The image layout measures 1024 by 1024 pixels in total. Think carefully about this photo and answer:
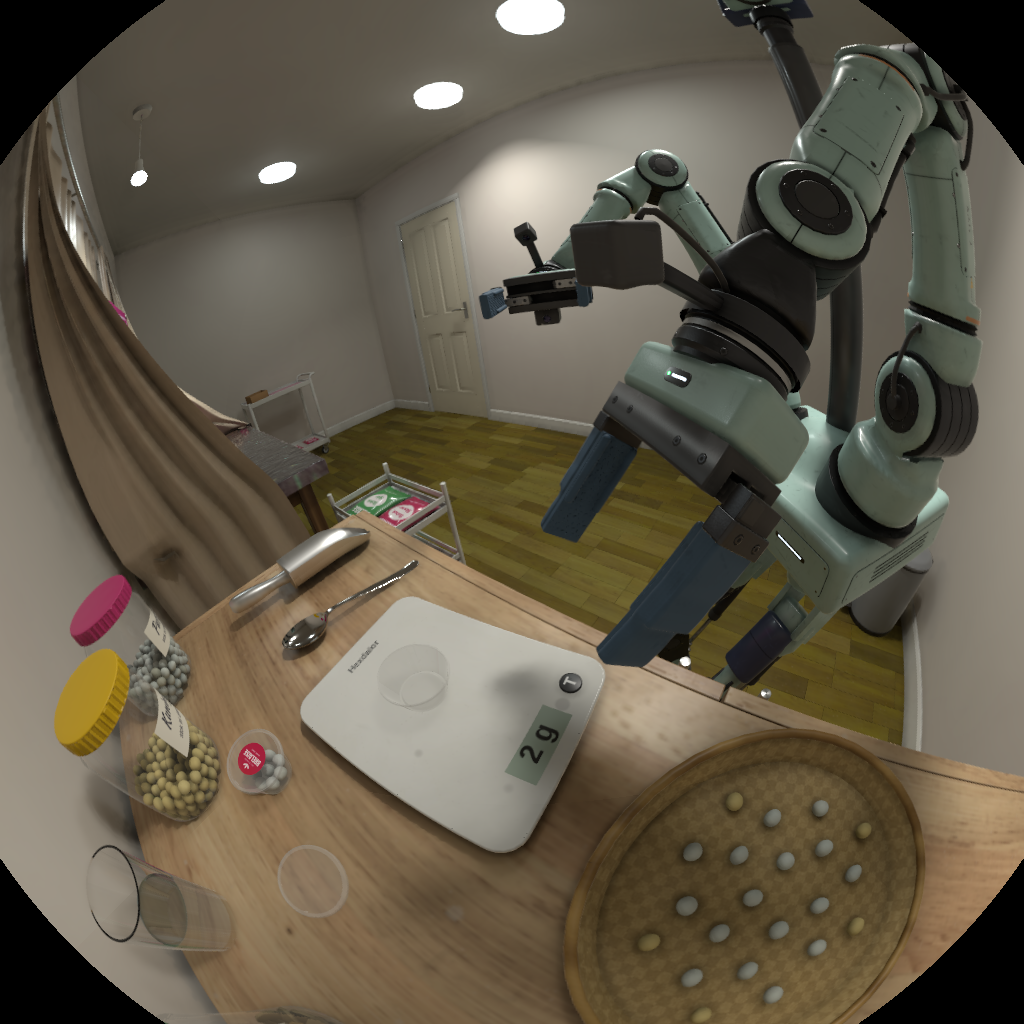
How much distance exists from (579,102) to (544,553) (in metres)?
2.781

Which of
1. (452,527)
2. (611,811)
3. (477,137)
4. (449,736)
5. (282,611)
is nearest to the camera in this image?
(611,811)

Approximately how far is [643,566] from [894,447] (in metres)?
1.313

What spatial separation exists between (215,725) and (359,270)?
4355 millimetres

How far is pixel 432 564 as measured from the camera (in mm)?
433

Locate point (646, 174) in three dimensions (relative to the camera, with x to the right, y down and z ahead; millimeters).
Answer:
(219, -548, 400)

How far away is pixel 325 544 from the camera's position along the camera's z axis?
0.477m

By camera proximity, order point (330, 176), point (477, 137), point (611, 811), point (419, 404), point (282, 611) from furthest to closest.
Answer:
point (419, 404), point (330, 176), point (477, 137), point (282, 611), point (611, 811)

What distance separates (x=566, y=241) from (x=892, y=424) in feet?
1.694

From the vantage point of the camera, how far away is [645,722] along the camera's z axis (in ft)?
0.787

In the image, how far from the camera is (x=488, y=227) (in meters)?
2.233

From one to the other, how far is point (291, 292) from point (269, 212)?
3.083 feet

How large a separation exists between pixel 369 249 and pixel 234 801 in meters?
4.426

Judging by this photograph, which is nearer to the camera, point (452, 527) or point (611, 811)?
point (611, 811)

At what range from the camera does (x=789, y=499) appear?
1.271 ft

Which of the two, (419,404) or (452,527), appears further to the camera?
(419,404)

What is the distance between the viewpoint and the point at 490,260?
7.867 ft

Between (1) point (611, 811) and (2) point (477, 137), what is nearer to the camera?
(1) point (611, 811)

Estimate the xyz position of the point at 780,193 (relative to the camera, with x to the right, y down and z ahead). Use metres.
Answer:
(0.117, -0.139, 0.089)

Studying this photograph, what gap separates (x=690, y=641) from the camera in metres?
0.783

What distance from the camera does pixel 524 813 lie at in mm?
182

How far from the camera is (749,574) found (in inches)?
24.11

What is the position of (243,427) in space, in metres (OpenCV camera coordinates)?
(-1.432, -0.451, 1.594)
